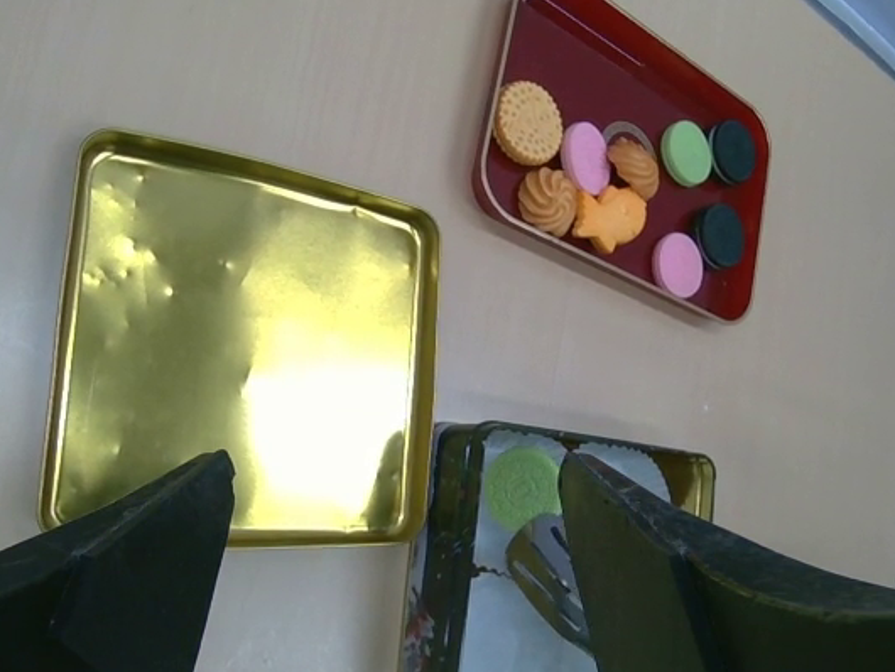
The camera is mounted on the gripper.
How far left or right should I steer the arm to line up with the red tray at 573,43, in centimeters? Maybe 10.3 cm to the right.
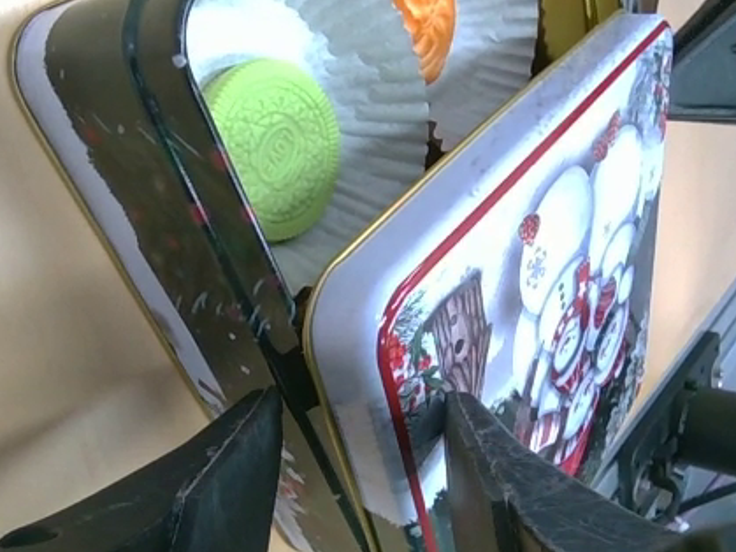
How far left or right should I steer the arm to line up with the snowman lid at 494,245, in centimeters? Maybe 2.8 cm to the right.
